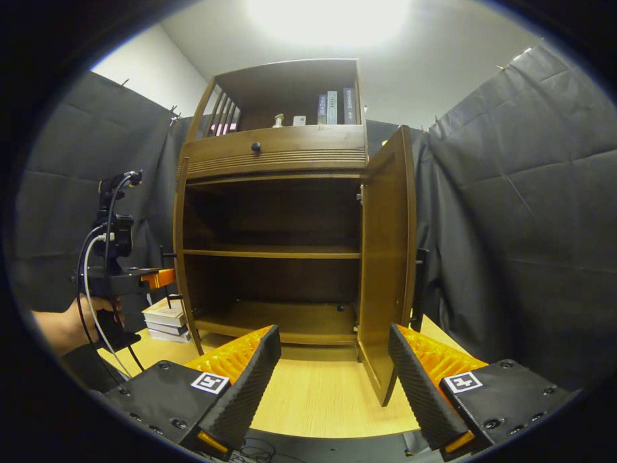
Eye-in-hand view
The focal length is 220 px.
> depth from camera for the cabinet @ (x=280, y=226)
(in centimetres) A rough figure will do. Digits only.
88
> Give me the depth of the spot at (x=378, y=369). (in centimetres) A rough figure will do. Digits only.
33
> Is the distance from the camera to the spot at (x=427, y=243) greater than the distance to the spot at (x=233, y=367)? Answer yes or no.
yes
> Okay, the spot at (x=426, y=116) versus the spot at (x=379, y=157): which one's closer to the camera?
spot at (x=379, y=157)
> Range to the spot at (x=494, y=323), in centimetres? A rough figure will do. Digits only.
61
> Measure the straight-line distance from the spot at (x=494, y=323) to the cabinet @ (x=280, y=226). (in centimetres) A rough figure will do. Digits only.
109
